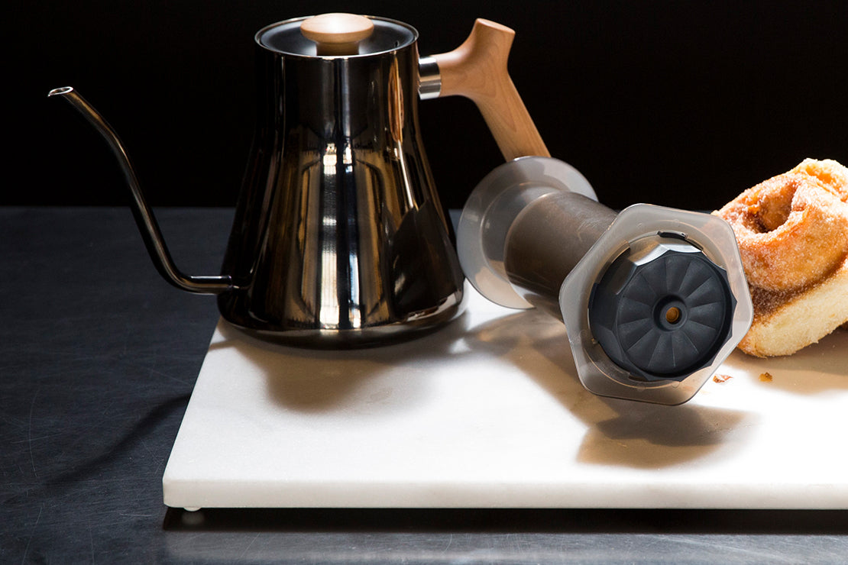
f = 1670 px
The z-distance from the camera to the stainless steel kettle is 967 mm.
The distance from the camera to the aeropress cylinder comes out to 884 mm.
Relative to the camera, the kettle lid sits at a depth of 956 mm.
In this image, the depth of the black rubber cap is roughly 881 mm.
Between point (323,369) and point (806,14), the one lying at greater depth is point (806,14).
